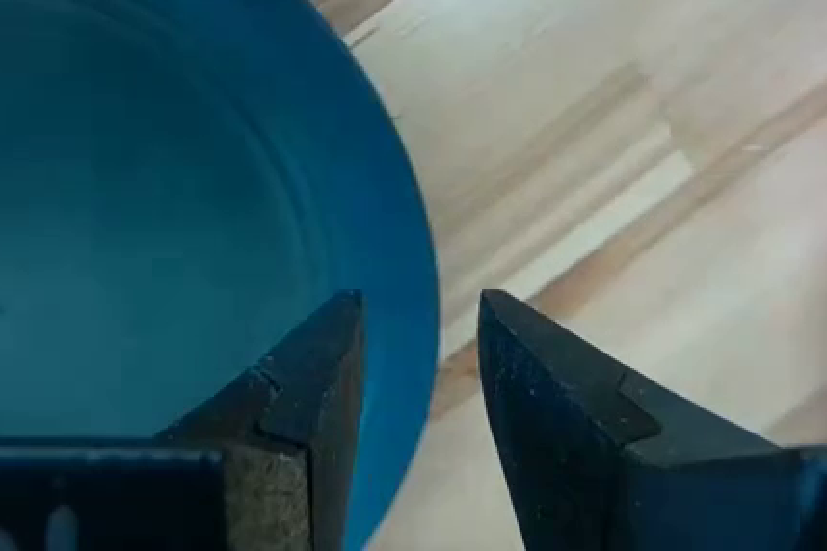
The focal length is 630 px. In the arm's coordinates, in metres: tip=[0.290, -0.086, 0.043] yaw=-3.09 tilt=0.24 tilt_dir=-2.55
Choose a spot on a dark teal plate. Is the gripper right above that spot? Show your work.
Dark teal plate: pixel (83, 178)
Where the gripper would land: (372, 241)
Offset right in the image: about -0.067 m
Offset up in the image: about 0.018 m
Image right, in the arm's axes = (cos(yaw), sin(yaw)) = (cos(-3.09), sin(-3.09)) = (-0.999, -0.052)
Image up, in the arm's axes = (-sin(yaw), cos(yaw)) = (0.052, -0.999)
Move = offset right * image right + offset up * image up = -0.067 * (-0.999, -0.052) + 0.018 * (0.052, -0.999) = (0.068, -0.014) m
New position = tip + move = (0.290, -0.086) + (0.068, -0.014) = (0.358, -0.100) m
Distance to move = sqrt(0.068^2 + (-0.014)^2) = 0.069 m
Lined up (within 0.02 m)? 0.069 >= 0.02, so no
